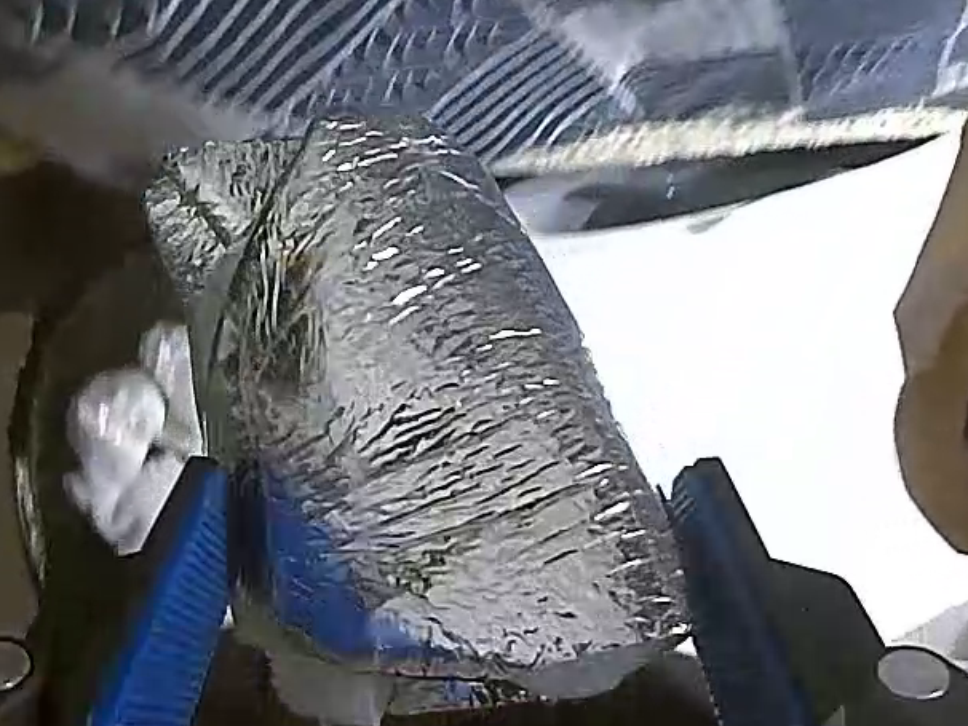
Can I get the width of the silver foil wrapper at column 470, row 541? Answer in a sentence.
To grasp the silver foil wrapper at column 470, row 541, the gripper must open about 4.4 cm.
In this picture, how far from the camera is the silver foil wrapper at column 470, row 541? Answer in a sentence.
The depth of the silver foil wrapper at column 470, row 541 is 10.0 cm.
